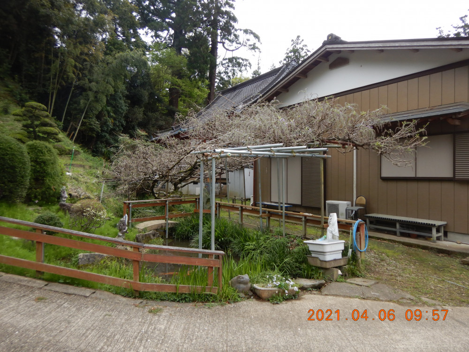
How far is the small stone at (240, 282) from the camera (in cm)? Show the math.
Edge pixels: (229, 283), (250, 283)
True span ~ 29.8 cm
Span in pixels = 250 - 229 = 21 px
Focal length ~ 300 px
Depth = focal length * true span / span in pixels = 300 * 29.8 / 21 = 425.7 cm
